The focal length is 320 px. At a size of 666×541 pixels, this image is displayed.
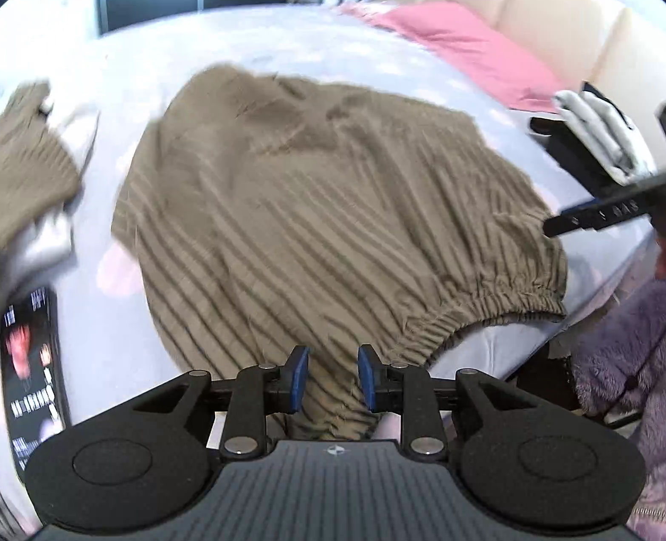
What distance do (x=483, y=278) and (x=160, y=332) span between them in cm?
24.1

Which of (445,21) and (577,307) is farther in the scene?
(445,21)

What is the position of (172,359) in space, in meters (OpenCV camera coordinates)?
(-0.099, 0.054, 0.173)

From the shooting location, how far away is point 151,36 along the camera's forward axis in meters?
0.694

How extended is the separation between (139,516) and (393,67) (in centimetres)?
74.5

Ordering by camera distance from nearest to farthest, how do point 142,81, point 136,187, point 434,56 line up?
1. point 136,187
2. point 142,81
3. point 434,56

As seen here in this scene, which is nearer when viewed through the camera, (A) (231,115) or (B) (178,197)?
(B) (178,197)

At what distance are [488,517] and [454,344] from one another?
18.8cm

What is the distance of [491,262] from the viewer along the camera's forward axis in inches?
9.78

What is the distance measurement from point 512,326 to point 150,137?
37.2cm

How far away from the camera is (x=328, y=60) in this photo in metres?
0.542

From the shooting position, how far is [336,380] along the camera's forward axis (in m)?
0.176

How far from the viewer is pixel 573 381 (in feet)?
0.907

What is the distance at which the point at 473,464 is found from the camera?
0.049 metres

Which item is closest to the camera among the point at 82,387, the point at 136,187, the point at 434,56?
the point at 82,387

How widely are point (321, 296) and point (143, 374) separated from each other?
12.7 centimetres

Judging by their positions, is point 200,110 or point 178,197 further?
point 200,110

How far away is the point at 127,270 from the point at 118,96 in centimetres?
39.8

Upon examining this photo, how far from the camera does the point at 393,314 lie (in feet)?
0.678

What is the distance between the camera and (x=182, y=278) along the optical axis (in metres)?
0.186

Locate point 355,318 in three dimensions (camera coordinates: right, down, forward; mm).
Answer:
(14, 30, 200)

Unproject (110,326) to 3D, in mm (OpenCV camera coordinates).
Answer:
(-154, 37, 178)

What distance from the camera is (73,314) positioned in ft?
0.572
